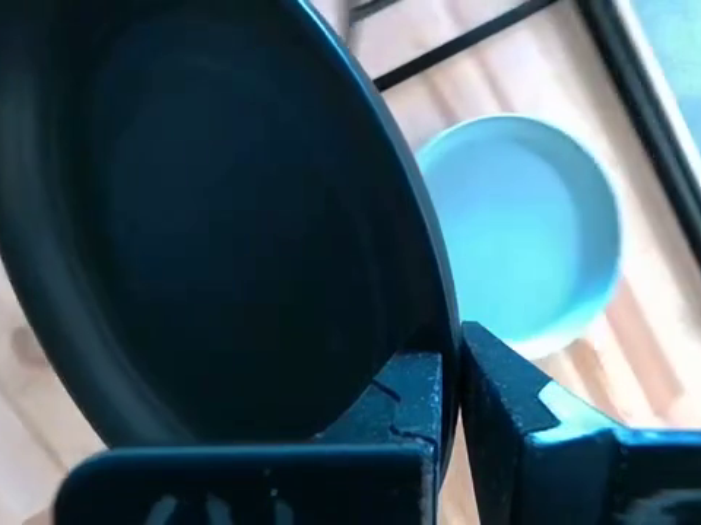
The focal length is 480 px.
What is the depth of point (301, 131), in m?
0.119
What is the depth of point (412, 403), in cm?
6.7
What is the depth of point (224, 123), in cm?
13.1
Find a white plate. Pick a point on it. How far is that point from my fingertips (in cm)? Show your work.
Where the fingertips would meet: at (450, 344), depth ≈ 10.9 cm
White plate: at (523, 199), depth ≈ 37.7 cm
Forward = object depth − fingertip depth = 37.7 − 10.9 = 26.8 cm
Right of the fingertips ≈ 8.4 cm
Down from the fingertips ≈ -7.0 cm
Straight-line distance = √(forward² + right² + down²) = √(26.8² + 8.4² + (-7.0)²) = 28.9 cm
